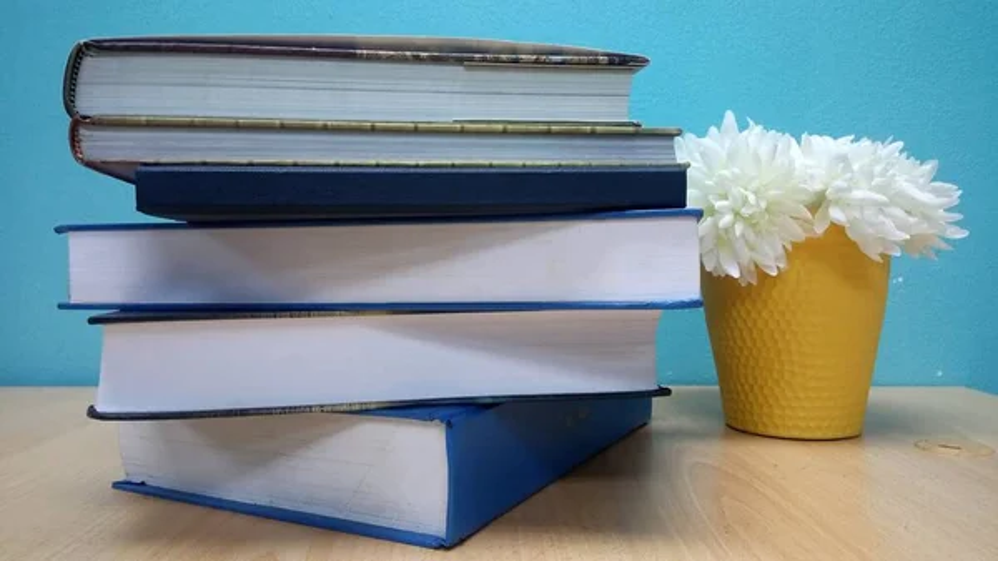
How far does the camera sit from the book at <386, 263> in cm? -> Around 43.7 cm
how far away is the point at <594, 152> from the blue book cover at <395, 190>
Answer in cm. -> Around 7.9 cm
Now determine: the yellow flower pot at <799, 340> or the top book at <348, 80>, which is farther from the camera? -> The yellow flower pot
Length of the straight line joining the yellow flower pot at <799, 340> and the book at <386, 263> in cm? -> Around 24.4 cm
